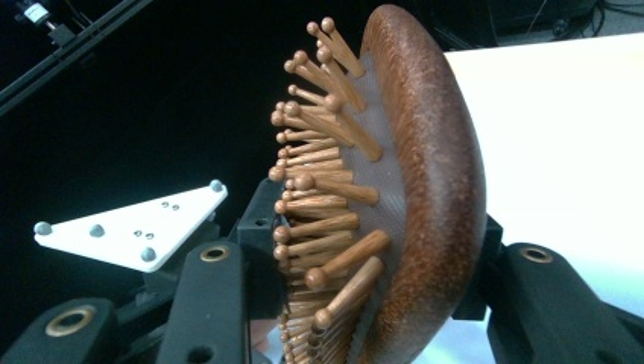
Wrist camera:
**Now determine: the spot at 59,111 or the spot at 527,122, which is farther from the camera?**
The spot at 59,111.

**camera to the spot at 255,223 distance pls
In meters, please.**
0.083 metres.

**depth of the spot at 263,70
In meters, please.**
1.135 metres.

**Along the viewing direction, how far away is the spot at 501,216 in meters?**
0.285 metres.

